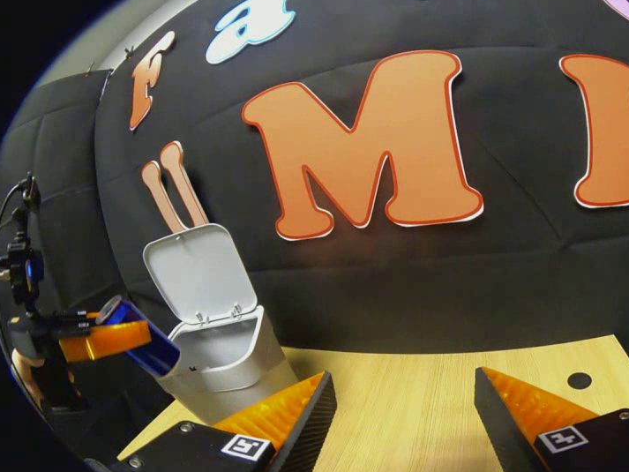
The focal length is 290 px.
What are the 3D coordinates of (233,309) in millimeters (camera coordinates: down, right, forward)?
(153, -164, 518)

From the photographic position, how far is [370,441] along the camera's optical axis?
36.5 centimetres

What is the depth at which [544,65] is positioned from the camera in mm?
233

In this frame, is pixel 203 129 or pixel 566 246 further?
pixel 203 129

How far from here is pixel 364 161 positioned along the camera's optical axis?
415 mm

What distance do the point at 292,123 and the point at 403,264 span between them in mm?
330

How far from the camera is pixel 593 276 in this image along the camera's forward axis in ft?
1.038

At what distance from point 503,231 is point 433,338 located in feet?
0.976

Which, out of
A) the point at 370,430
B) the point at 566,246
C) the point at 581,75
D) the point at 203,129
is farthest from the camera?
the point at 203,129

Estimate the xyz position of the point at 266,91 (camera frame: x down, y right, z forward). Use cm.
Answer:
(-28.1, -10.1, 43.1)

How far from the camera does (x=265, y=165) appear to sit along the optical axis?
1.624ft

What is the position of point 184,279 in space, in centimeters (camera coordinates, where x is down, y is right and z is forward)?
(8.6, -25.7, 50.2)

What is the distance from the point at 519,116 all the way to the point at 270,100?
15.51 inches

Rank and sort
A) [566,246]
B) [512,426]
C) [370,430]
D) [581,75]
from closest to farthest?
1. [512,426]
2. [581,75]
3. [566,246]
4. [370,430]

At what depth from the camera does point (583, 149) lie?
0.257 m

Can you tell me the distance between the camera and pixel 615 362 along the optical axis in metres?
0.268

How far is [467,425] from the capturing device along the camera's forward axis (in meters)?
0.327

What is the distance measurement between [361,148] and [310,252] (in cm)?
23.5

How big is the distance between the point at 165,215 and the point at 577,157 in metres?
0.850

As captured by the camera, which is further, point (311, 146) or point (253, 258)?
point (253, 258)

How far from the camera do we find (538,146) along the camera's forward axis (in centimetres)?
29.4

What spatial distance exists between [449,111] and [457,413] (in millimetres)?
573

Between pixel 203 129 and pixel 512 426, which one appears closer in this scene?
pixel 512 426
